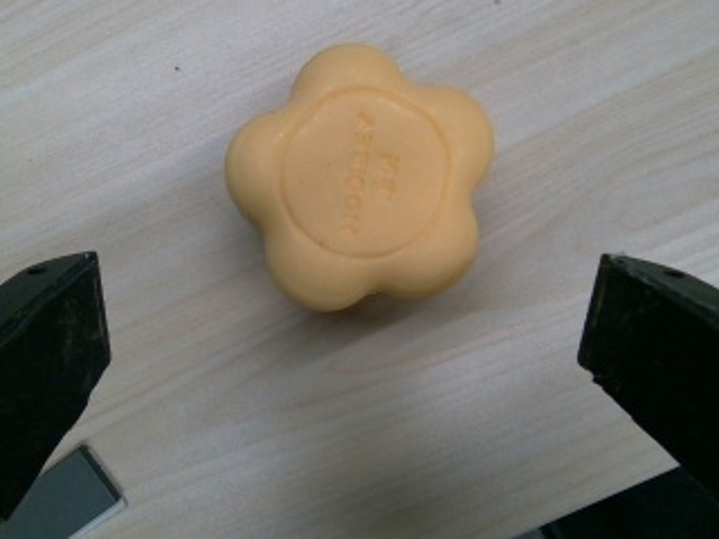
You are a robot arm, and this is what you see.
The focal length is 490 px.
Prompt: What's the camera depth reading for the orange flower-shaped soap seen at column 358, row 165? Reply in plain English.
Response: The orange flower-shaped soap seen at column 358, row 165 sits 11.1 cm from the camera.

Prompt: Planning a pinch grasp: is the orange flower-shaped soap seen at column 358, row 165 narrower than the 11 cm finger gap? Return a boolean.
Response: True

